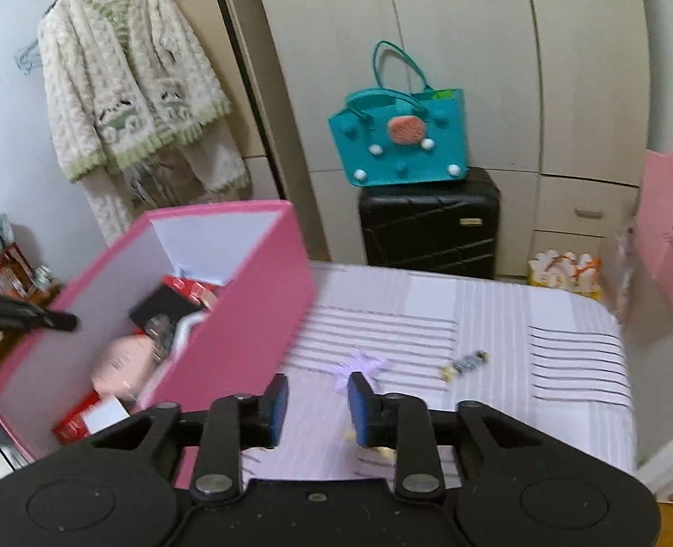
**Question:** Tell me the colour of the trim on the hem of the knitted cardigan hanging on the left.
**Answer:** The trim on the hem is pale green.

**Question:** Okay, the black suitcase at [429, 225] versus point [352, 327]: which one's closer to the camera? Reply in plain English.
**Answer:** point [352, 327]

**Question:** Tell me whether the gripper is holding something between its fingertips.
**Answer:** No, there is nothing between the gripper's fingertips.

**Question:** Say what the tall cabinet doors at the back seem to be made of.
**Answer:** Light-coloured wood or laminate

**Question:** In this photo, does point [286, 262] lie less than 50 centimetres from the point the shot was taken from? True or false?
**Answer:** true

**Question:** Please identify which of the teal handbag at [403, 140] and the box at [237, 326] is nearest the camera. Reply in plain English.
**Answer:** It looks like the box is nearer.

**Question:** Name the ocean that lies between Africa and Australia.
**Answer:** The Indian Ocean

